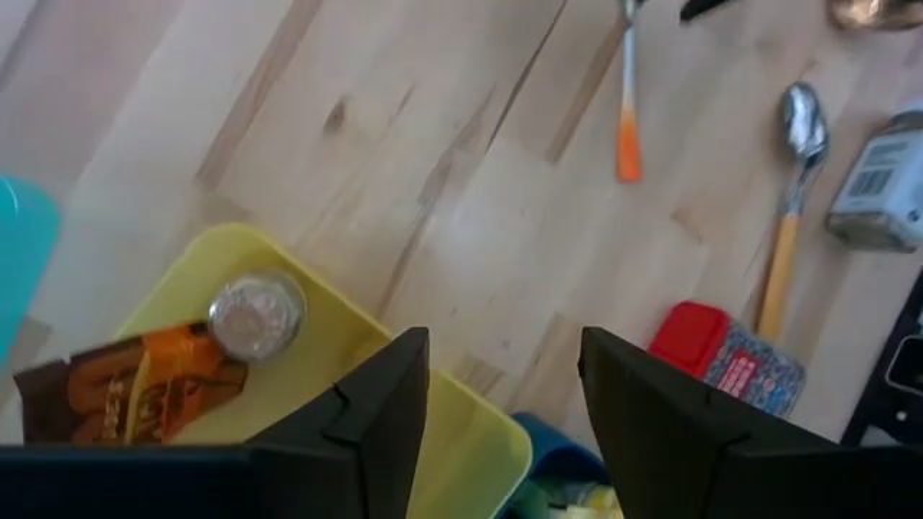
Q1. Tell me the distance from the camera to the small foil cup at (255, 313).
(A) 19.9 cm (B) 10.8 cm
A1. A

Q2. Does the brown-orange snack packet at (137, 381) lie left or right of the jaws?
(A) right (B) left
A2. B

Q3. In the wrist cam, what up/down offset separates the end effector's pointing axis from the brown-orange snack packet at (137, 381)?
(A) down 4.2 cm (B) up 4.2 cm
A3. A

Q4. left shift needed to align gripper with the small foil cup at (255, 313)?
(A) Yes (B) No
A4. A

